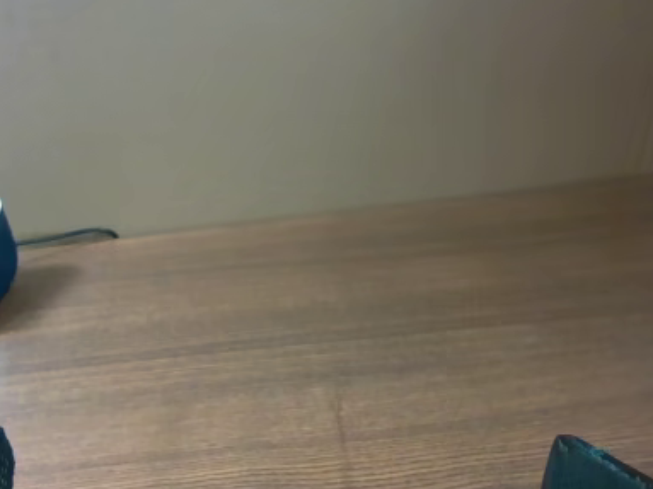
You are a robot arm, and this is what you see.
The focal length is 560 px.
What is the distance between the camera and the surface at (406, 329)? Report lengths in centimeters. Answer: 42.6cm, roughly.
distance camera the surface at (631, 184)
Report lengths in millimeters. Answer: That's 663mm.
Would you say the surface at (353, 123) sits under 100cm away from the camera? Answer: yes
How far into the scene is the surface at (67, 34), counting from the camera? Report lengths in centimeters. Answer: I'd estimate 51.0cm.
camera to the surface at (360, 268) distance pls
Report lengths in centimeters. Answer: The camera is 51.6cm from the surface at (360, 268).
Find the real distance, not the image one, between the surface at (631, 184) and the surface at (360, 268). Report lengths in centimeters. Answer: They're about 36.1cm apart.
